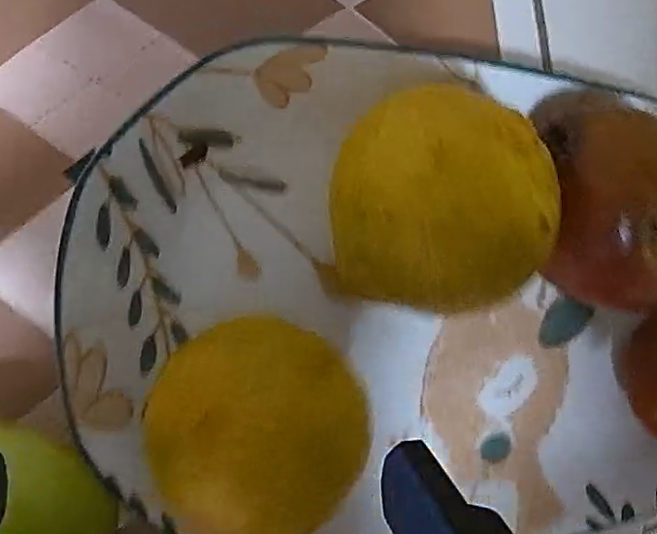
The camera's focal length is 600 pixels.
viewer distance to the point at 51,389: 17 centimeters
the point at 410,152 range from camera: 13 centimeters
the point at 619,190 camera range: 15 centimeters
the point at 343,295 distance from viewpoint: 19 centimeters
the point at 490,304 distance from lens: 15 centimeters
